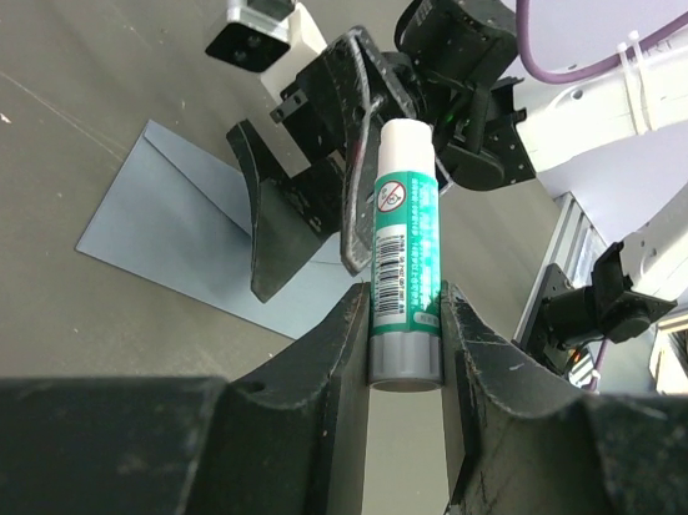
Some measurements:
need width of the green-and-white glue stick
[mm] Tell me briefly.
Approximately 18 millimetres.
